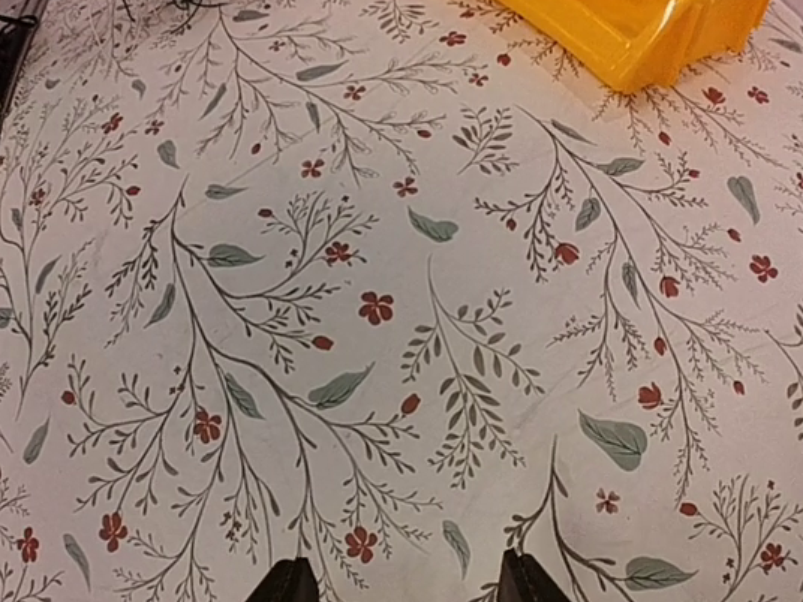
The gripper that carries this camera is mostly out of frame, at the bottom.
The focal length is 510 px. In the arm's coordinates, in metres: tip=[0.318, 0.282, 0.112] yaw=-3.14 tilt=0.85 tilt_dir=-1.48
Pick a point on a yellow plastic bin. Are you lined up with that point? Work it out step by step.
Yellow plastic bin: pixel (592, 14)
Spot straight below the gripper: (429, 553)
Error right in the image ~ 0.108 m
Error up in the image ~ 0.262 m
Image right, in the arm's axes = (cos(yaw), sin(yaw)) = (cos(-3.14), sin(-3.14)) = (-1.000, -0.002)
Image up, in the arm's axes = (-sin(yaw), cos(yaw)) = (0.002, -1.000)
Move = error right * image right + error up * image up = 0.108 * (-1.000, -0.002) + 0.262 * (0.002, -1.000) = (-0.107, -0.262) m
Target = tip + move = (0.318, 0.282) + (-0.107, -0.262) = (0.211, 0.020) m
Length of the move = sqrt((-0.107)**2 + (-0.262)**2) = 0.283 m
Lined up (within 0.02 m)? 0.283 >= 0.02, so no
